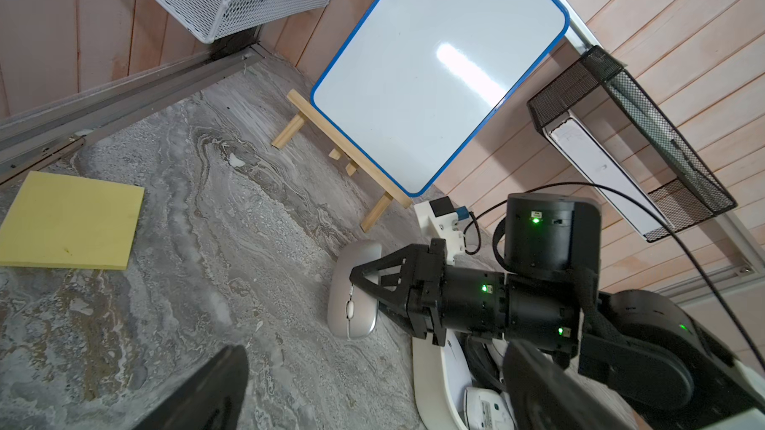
Identify whether the end effector should move up or down in the wrist image to point at the whiteboard at pixel (463, 22).
A: down B: up
B: up
What side-to-side motion aligns the claw with the whiteboard at pixel (463, 22)?
A: right 0.110 meters B: left 0.110 meters
A: right 0.110 meters
how far ahead of the gripper tips is the whiteboard at pixel (463, 22) along its axis
A: 0.769 meters B: 0.345 meters C: 0.515 meters
B: 0.345 meters
left/right distance from the fingertips to the mouse
A: right 0.026 meters B: left 0.026 meters
B: left 0.026 meters
Going 0.59 meters along the direction the fingers point: short of the wooden easel still?
A: Yes B: No
B: No
